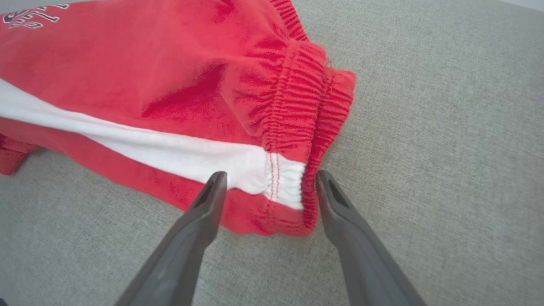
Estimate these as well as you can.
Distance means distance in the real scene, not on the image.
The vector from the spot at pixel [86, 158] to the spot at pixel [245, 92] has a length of 115 mm.
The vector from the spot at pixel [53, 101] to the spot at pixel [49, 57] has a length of 34 mm.
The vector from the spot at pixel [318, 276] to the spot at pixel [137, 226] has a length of 101 mm.
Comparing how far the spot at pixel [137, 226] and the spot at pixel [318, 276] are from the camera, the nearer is the spot at pixel [318, 276].
